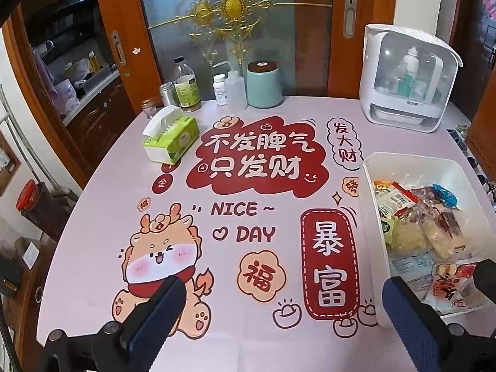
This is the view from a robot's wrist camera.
From where the camera sits, is the mint canister farther or closer than the tall red label?
farther

what sideways direction should the green tissue box at (170, 138) move in to be centred in the image horizontally?
right

If the robot picked up the white cabinet at (411, 76), would it need to carry it left or right to reach the tall red label?
left

Imagine someone sliding the white cabinet at (411, 76) over to the mint canister. Right or left, in the image?
left

For the mint canister to reach the tall red label, which vertical direction in the image does it need to move?
down

Is the tall red label too wide to fit between gripper fingers that open to 18 centimetres? Reply YES or NO.
NO

Toward the tall red label in the image: is the white cabinet at (411, 76) moved up or down?
down

Relative to the tall red label, is the green tissue box at (170, 138) up or down in the image?
up

